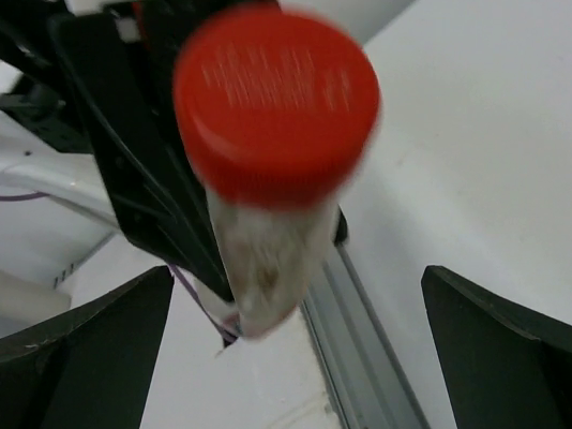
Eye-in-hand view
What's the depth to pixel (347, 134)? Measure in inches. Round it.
3 inches

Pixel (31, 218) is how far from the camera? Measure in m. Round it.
0.87 meters

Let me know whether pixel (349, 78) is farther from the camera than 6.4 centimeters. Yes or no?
Yes

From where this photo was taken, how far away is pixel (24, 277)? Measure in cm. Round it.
96 centimeters

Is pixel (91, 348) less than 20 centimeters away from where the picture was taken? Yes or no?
Yes

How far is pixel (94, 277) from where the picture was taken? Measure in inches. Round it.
35 inches

